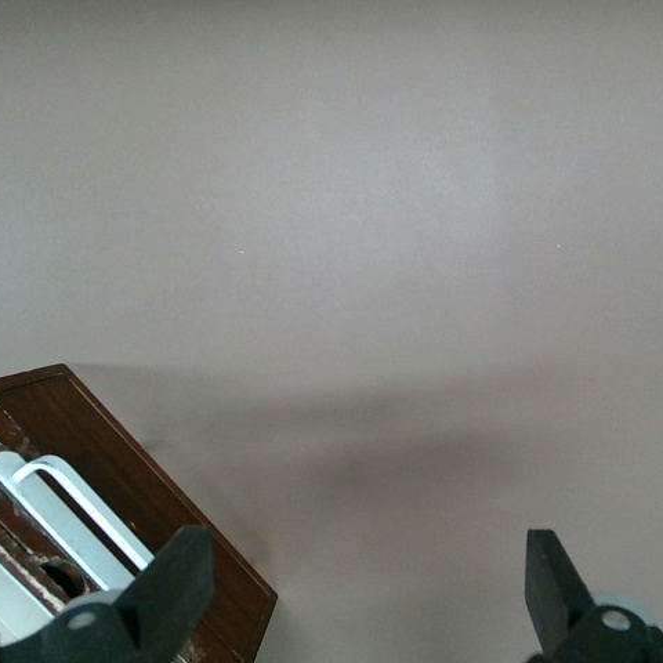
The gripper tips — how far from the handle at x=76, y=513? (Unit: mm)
The distance from the fingertips to the handle at x=76, y=513 is 396 mm.
